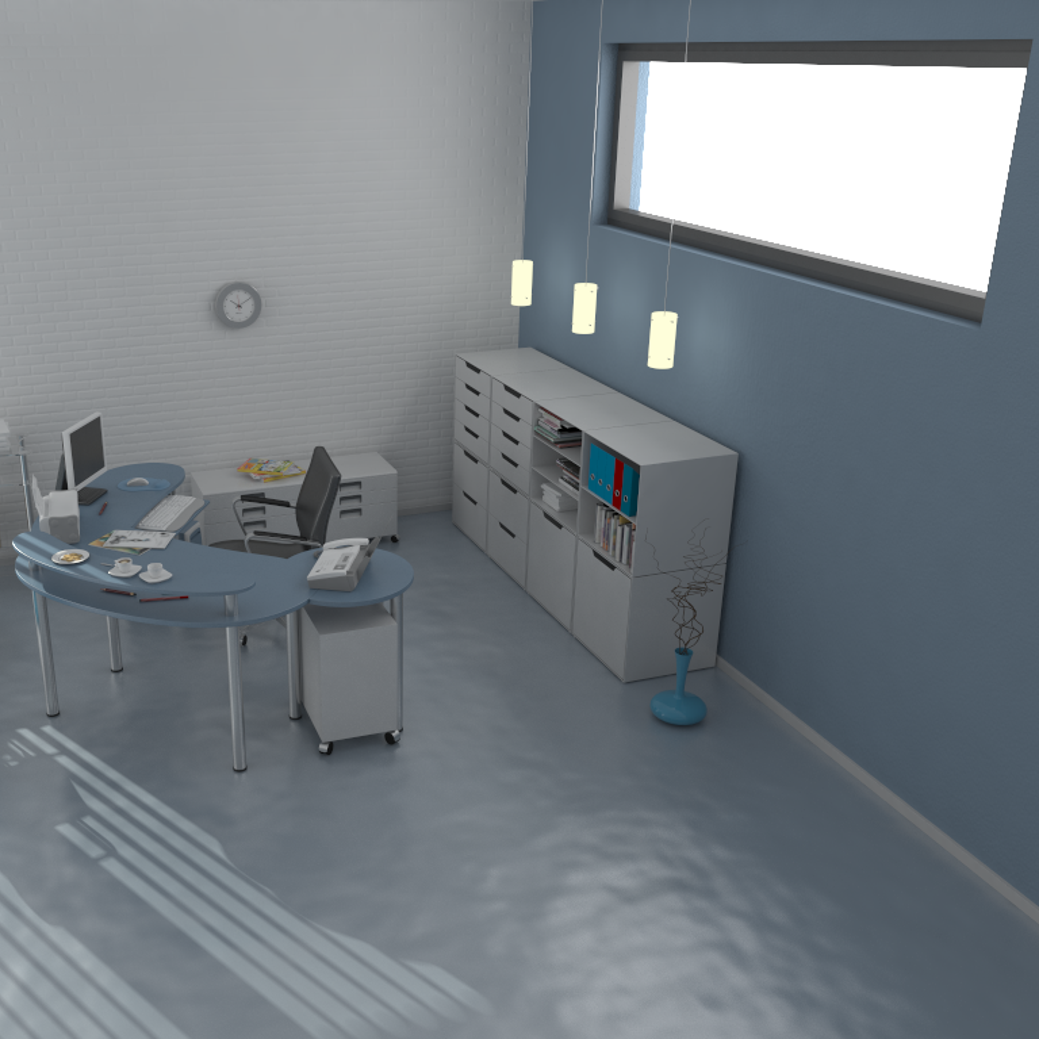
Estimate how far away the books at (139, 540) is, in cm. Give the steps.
Edge pixels: (108, 536), (170, 541)
Real span ≈ 29.9 cm
Span in the image = √((170 - 108)² + (541 - 536)²) = 62 px
Focal length ≈ 1200 px
Depth = focal length · real span / span in the image = 1200 · 29.9 / 62 = 578.7 cm
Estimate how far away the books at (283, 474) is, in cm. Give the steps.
Edge pixels: (254, 478), (303, 469)
Real span ≈ 31.3 cm
Span in the image = √((303 - 254)² + (478 - 469)²) = 50 px
Depth = focal length · real span / span in the image = 1200 · 31.3 / 50 = 751.2 cm
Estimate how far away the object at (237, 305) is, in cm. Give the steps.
Edge pixels: (213, 305), (262, 305)
Real span ≈ 29.5 cm
Span in the image = 262 - 213 = 49 px
Depth = focal length · real span / span in the image = 1200 · 29.5 / 49 = 722.4 cm
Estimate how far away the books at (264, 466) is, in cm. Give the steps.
Edge pixels: (237, 468), (299, 468)
Real span ≈ 39.0 cm
Span in the image = 299 - 237 = 62 px
Depth = focal length · real span / span in the image = 1200 · 39.0 / 62 = 754.8 cm
